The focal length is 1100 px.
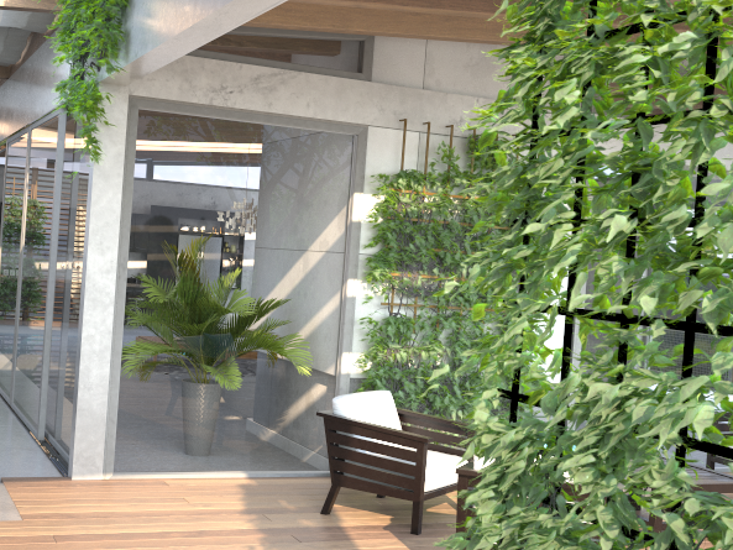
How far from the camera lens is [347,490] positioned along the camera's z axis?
7788 mm

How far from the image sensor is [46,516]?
638 cm

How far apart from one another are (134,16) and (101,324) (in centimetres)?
215

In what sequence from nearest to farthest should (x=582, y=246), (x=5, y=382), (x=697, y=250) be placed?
1. (x=697, y=250)
2. (x=582, y=246)
3. (x=5, y=382)

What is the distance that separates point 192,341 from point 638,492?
5.78 m

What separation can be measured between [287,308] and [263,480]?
126 cm

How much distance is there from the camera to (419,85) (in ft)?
27.6

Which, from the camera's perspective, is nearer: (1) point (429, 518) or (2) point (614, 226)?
(2) point (614, 226)

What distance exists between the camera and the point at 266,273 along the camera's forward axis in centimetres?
798

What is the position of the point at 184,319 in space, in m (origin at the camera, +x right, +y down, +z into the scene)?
(-1.29, 0.32, 7.74)

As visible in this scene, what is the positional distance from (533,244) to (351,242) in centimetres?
555

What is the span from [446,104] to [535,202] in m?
5.98

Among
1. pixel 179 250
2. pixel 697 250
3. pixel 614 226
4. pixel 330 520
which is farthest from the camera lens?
pixel 179 250

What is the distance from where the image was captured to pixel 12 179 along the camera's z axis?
11458 mm

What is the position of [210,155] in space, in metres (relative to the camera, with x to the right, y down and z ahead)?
(-1.11, -0.85, 7.77)

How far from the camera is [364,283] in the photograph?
8297 mm

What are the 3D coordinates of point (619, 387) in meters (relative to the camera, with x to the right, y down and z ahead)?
(0.51, 0.23, 2.24)

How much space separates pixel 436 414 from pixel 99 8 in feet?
12.7

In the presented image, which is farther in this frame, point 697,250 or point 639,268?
point 639,268

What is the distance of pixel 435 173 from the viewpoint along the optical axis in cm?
852

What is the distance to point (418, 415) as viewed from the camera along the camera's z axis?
746 centimetres

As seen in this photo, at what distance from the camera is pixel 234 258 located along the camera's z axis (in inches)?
310

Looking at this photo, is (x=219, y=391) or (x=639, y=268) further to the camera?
(x=219, y=391)
